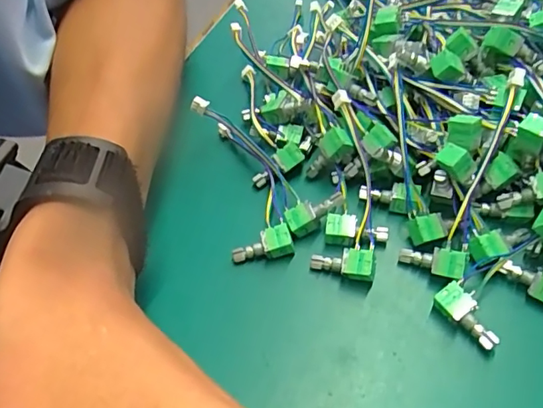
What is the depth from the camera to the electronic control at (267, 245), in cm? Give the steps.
Edges: (231, 252), (291, 237)
Actual size across the line of sight ≈ 2.9 cm
Apparent size = √((291 − 231)² + (252 − 237)²) = 62 px
Focal length ≈ 520 px
Distance from the camera = focal length × actual size / apparent size = 520 × 2.9 / 62 = 24.3 cm
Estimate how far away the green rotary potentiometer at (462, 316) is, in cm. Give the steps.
Edges: (439, 291), (499, 343)
Actual size across the line of sight ≈ 3.2 cm
Apparent size = √((499 − 439)² + (343 − 291)²) = 79 px
Distance from the camera = focal length × actual size / apparent size = 520 × 3.2 / 79 = 21.1 cm
